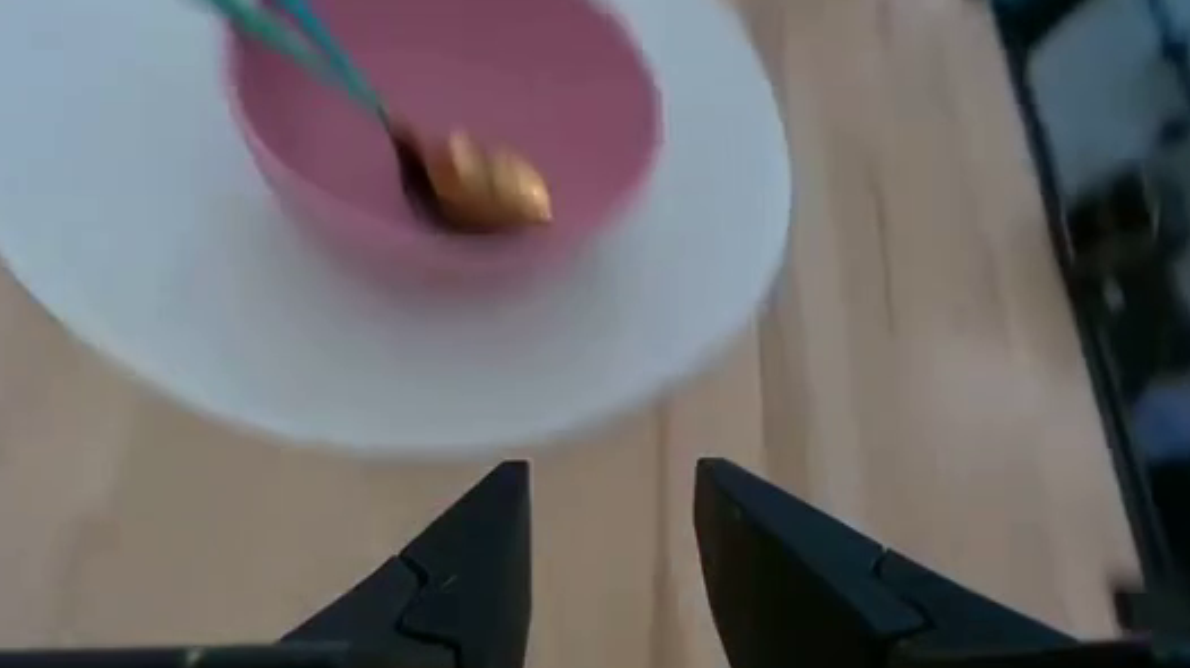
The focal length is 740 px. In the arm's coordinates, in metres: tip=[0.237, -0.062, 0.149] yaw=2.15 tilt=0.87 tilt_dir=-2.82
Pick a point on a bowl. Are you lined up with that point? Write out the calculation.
Bowl: at (496, 55)
Where the gripper would land if it went straight down: (441, 624)
Gap right in the picture ≈ 0.003 m
Gap up in the picture ≈ 0.216 m
Picture right, in the arm's axes = (cos(yaw), sin(yaw)) = (cos(2.15), sin(2.15)) = (-0.547, 0.837)
Picture up, in the arm's axes = (-sin(yaw), cos(yaw)) = (-0.837, -0.547)
Move = gap right × picture right + gap up × picture up = 0.003 × (-0.547, 0.837) + 0.216 × (-0.837, -0.547) = (-0.182, -0.116) m
New position = tip + move = (0.237, -0.062) + (-0.182, -0.116) = (0.055, -0.178) m
Distance to move = √((-0.182)² + (-0.116)²) = 0.216 m
Lined up (within 0.02 m)? 0.216 ≥ 0.02, so no
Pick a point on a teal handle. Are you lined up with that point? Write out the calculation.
Teal handle: at (340, 62)
Where the gripper would land if it went straight down: (441, 624)
Gap right in the picture ≈ -0.056 m
Gap up in the picture ≈ 0.178 m
Picture right, in the arm's axes = (cos(yaw), sin(yaw)) = (cos(2.15), sin(2.15)) = (-0.547, 0.837)
Picture up, in the arm's axes = (-sin(yaw), cos(yaw)) = (-0.837, -0.547)
Move = gap right × picture right + gap up × picture up = -0.056 × (-0.547, 0.837) + 0.178 × (-0.837, -0.547) = (-0.118, -0.144) m
New position = tip + move = (0.237, -0.062) + (-0.118, -0.144) = (0.119, -0.206) m
Distance to move = √((-0.118)² + (-0.144)²) = 0.186 m
Lined up (within 0.02 m)? 0.186 ≥ 0.02, so no
